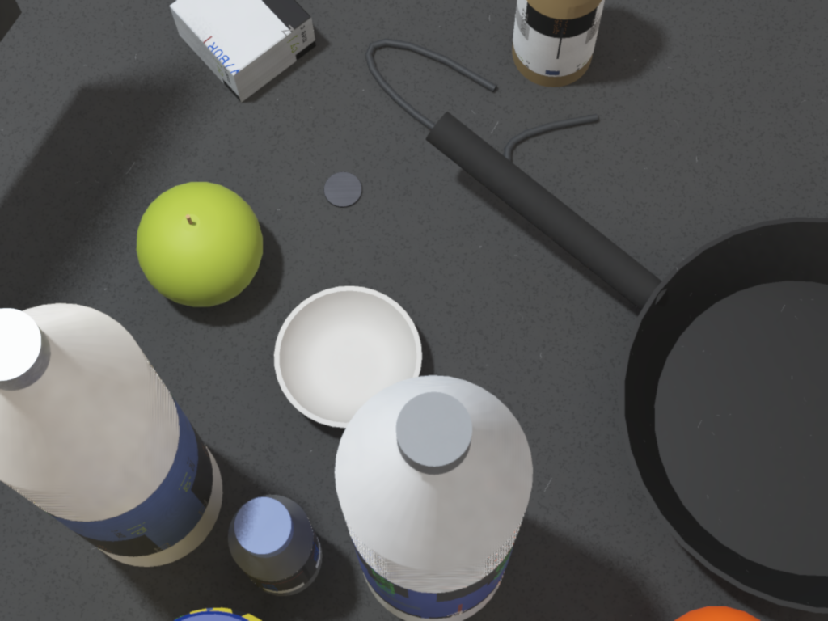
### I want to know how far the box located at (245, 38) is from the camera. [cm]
91.3 cm

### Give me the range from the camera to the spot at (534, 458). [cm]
86.3 cm

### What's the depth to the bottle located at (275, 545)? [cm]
73.7 cm

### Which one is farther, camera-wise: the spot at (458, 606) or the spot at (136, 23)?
the spot at (136, 23)

